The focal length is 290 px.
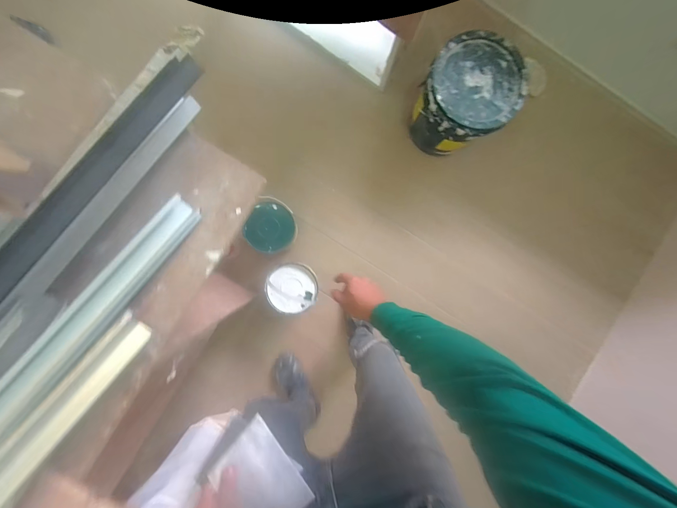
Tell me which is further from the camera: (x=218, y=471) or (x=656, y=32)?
(x=656, y=32)

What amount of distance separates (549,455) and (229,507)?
409 millimetres

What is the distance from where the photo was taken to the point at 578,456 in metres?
0.211

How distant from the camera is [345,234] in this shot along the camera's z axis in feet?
4.044

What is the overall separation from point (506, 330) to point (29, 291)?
137.8 cm

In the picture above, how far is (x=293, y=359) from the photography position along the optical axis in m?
1.114

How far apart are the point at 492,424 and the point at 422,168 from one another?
3.629ft

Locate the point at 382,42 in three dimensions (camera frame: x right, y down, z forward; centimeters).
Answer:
(16.0, -77.0, 105.9)

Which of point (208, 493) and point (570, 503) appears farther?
point (208, 493)

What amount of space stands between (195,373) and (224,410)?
8.22 inches

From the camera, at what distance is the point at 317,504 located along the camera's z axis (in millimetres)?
453

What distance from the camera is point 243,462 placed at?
436 mm

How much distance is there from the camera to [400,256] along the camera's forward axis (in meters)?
1.287

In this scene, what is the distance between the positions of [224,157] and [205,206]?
7.7 cm

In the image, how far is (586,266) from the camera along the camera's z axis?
123.2 centimetres

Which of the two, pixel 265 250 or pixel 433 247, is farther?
pixel 433 247

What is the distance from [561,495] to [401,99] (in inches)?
47.28

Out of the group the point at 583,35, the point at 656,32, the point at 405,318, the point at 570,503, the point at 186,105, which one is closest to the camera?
the point at 570,503

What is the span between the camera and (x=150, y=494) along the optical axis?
0.777 m

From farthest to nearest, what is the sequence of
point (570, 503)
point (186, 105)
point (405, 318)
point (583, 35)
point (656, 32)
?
1. point (583, 35)
2. point (656, 32)
3. point (405, 318)
4. point (186, 105)
5. point (570, 503)

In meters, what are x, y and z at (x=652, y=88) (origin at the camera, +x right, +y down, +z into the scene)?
(1.093, -0.577, 1.013)

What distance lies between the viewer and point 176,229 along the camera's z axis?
40.4cm

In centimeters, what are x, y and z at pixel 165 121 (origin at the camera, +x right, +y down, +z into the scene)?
(-22.4, -17.1, 37.6)
